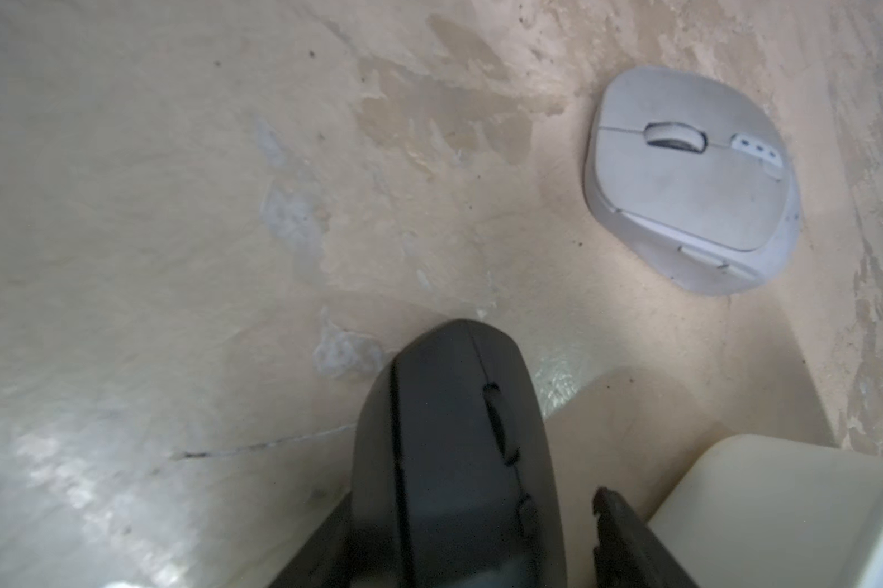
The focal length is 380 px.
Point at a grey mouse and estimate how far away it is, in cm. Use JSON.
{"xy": [693, 177], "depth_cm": 12.2}
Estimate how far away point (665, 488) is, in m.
0.156
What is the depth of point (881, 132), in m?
0.257
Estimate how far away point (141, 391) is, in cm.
8.6
